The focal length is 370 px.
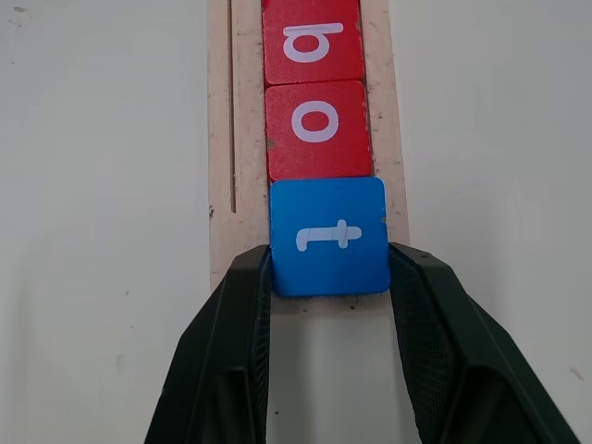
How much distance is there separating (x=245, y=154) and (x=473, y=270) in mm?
80

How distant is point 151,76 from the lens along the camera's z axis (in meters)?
0.129

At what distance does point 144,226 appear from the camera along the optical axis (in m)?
0.121

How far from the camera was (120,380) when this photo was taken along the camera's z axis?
11.4cm

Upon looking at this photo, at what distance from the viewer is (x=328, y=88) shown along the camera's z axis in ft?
0.350

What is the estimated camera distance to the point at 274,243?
0.094 m

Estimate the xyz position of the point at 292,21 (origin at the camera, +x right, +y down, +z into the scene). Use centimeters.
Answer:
(0.1, -6.1, 11.0)

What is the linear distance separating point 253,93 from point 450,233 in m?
0.076

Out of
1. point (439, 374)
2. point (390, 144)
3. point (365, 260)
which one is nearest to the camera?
point (439, 374)

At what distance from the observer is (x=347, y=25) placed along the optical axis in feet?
0.356

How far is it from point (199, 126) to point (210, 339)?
0.082 metres

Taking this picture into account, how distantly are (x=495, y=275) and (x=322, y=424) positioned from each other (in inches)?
2.76

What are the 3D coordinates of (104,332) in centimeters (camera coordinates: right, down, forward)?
(-6.0, 3.5, 11.7)

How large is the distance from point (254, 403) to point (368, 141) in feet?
0.242

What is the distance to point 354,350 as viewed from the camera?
10.4cm

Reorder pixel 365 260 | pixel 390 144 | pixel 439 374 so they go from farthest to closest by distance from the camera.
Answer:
1. pixel 390 144
2. pixel 365 260
3. pixel 439 374

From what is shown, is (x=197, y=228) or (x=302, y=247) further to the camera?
(x=197, y=228)

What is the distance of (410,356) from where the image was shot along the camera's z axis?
0.081 metres

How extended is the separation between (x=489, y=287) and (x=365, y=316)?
0.140 ft

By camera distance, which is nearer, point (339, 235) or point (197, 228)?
point (339, 235)

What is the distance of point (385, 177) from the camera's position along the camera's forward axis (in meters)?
0.113

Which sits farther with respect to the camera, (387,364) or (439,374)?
(387,364)

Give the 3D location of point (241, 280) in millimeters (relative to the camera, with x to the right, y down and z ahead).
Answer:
(-10, 12, 76)
